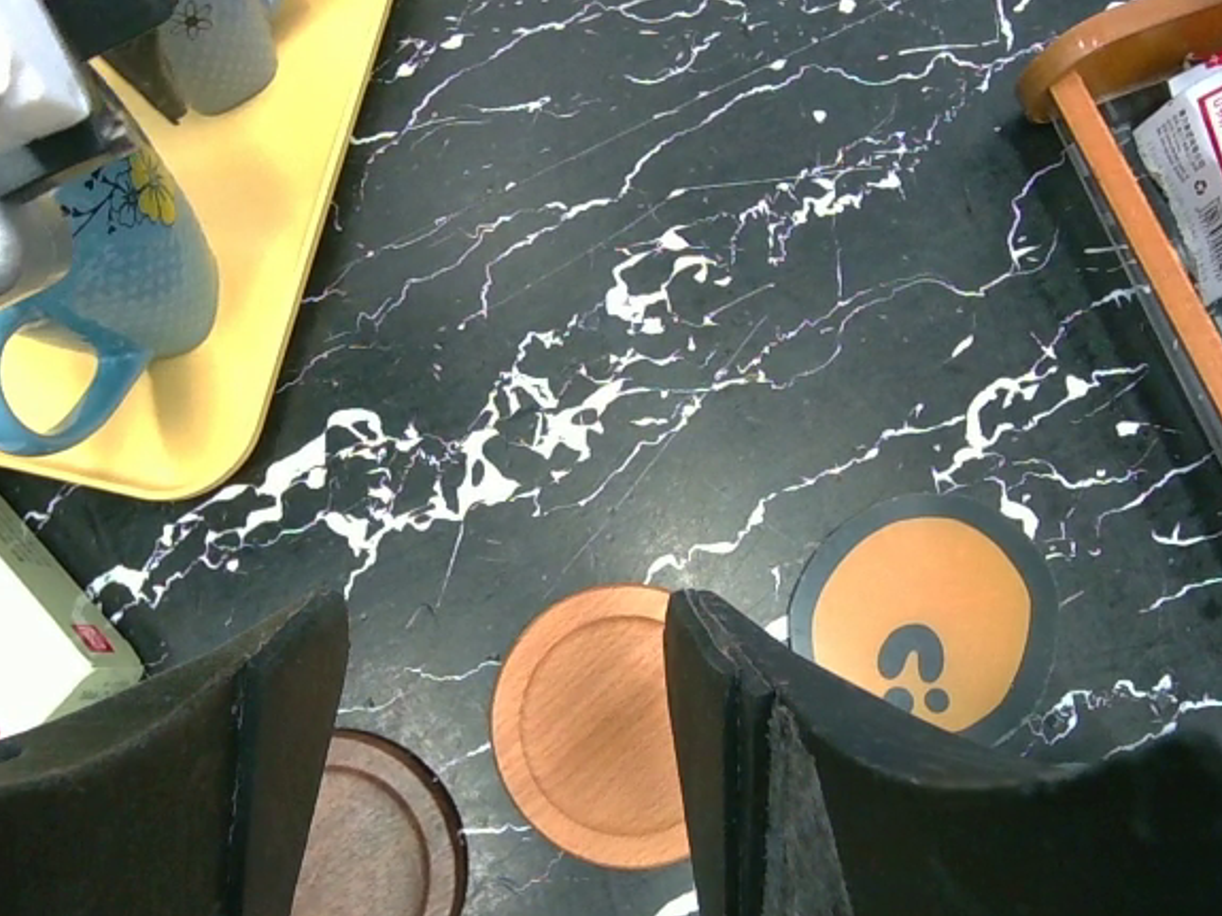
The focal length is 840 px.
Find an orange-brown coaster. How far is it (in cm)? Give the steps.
Location: (583, 751)
Edge pixels: (574, 595), (595, 862)
Size in pixels = √((595 − 574)² + (862 − 595)²) = 268 px
Actual size ≈ 8.4 cm
Depth = focal length × actual size / size in pixels = 840 × 8.4 / 268 = 26.3 cm
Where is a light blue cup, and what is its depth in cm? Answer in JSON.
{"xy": [134, 300], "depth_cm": 26.3}
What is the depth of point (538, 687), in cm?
27.6
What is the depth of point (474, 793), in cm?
27.7
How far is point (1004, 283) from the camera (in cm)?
29.1
